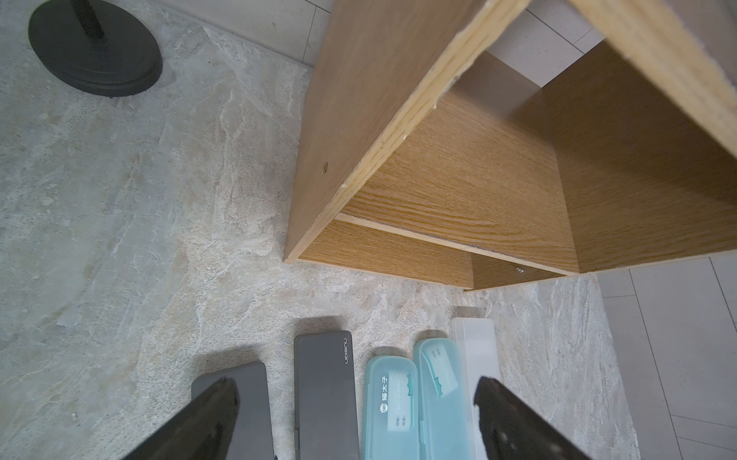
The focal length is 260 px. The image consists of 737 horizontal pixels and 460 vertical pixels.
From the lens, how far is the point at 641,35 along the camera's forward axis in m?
0.069

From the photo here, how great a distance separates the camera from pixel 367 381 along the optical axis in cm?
32.4

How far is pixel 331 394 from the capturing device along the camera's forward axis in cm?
29.0

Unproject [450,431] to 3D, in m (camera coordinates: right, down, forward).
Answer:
(0.125, 0.244, 0.350)

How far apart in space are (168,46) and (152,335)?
1.099 feet

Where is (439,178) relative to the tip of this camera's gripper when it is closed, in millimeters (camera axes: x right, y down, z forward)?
(73, -103, 138)

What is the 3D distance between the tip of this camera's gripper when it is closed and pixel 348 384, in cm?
23.1

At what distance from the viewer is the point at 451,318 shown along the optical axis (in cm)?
41.9

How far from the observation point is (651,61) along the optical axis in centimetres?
7.5

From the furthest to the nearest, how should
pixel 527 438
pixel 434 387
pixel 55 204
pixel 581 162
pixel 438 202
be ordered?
pixel 434 387 > pixel 581 162 > pixel 55 204 > pixel 438 202 > pixel 527 438

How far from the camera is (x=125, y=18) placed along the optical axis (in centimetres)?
30.2

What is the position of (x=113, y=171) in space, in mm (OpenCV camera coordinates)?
(-260, -68, 272)

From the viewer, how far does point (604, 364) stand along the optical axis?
57.3 centimetres

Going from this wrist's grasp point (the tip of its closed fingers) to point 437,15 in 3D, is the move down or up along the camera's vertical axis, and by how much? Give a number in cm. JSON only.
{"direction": "up", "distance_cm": 12.0}

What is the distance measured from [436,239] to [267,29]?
39.3 cm

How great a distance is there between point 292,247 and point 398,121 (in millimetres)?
201

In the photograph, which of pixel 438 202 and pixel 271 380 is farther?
pixel 271 380

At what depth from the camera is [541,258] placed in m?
0.271

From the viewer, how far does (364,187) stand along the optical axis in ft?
0.643

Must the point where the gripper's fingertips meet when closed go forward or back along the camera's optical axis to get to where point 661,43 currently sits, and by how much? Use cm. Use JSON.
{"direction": "back", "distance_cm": 2.3}

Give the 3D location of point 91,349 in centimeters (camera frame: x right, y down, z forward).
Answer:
(-24.3, 9.2, 23.4)

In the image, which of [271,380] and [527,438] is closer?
[527,438]

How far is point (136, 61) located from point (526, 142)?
46.8 cm

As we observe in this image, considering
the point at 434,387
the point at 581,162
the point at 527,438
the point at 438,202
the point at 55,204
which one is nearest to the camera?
the point at 527,438

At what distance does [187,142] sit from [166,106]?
4.9 centimetres

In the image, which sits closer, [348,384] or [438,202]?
[438,202]

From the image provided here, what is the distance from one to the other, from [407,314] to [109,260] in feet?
1.161
